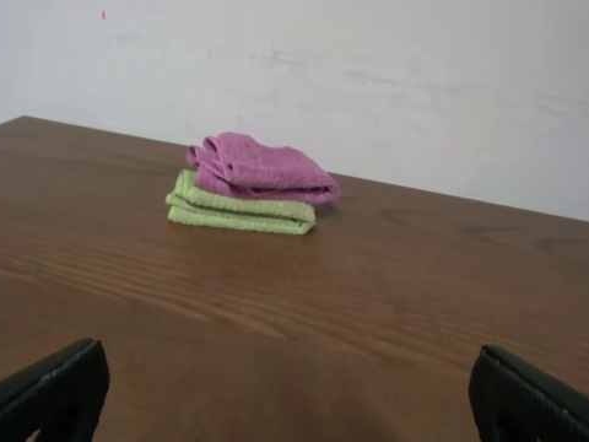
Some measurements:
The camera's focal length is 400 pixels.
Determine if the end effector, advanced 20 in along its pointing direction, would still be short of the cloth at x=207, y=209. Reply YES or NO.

NO

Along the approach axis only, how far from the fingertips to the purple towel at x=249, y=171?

~330 mm

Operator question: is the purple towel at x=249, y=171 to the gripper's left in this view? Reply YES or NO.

YES

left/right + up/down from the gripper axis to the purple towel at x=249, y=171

39 mm to the left, 65 mm down

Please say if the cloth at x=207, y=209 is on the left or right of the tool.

left

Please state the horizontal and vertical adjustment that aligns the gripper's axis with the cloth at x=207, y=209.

87 mm to the left, 108 mm down

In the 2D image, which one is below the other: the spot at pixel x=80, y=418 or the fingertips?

the spot at pixel x=80, y=418

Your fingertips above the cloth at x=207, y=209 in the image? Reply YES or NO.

NO

